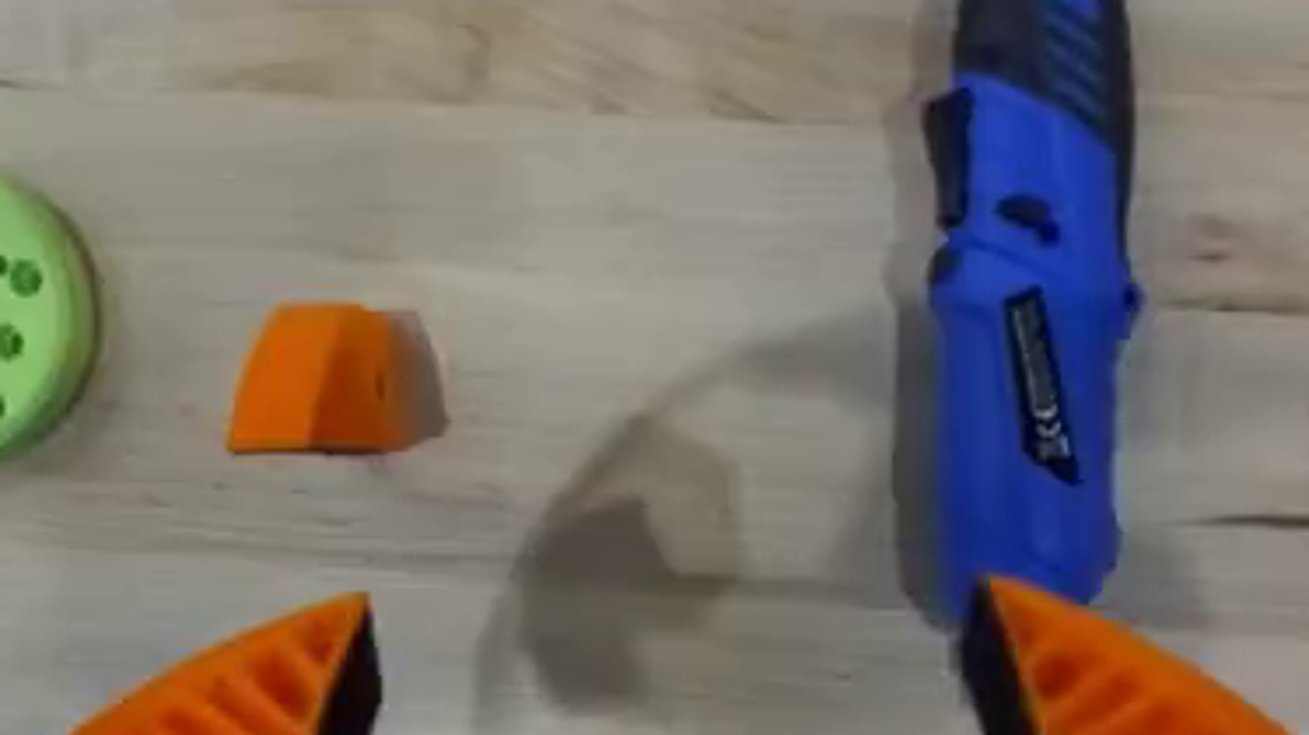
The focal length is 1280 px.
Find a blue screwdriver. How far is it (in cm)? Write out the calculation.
Location: (1034, 281)
Edges: (930, 287), (1137, 285)
Apparent size = √((1137 − 930)² + (287 − 285)²) = 207 px
Actual size ≈ 5.4 cm
Distance from the camera = focal length × actual size / apparent size = 1280 × 5.4 / 207 = 33.4 cm
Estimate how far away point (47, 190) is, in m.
0.382
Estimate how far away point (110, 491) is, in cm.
38.7
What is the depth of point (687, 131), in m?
0.371
